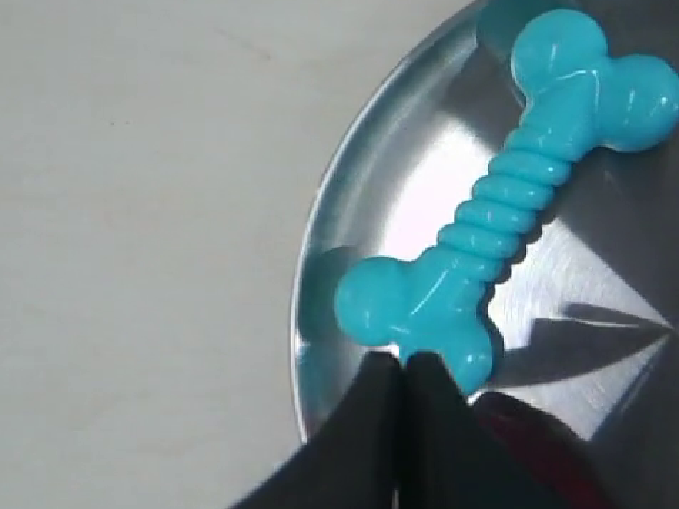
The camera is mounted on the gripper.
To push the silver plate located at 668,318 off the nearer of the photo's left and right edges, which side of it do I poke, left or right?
left
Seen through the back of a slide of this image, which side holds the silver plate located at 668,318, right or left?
left
